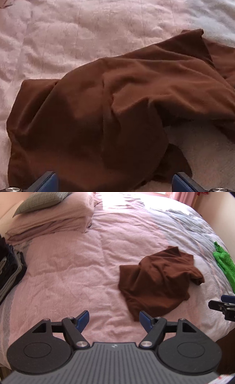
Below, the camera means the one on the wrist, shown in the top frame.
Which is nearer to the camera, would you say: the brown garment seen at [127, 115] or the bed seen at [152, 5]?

brown garment

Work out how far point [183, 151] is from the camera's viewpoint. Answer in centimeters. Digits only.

39.1

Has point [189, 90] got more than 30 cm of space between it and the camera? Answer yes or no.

Yes

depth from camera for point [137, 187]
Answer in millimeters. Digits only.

370

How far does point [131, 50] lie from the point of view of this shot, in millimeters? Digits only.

553

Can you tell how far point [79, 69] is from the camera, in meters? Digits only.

0.473

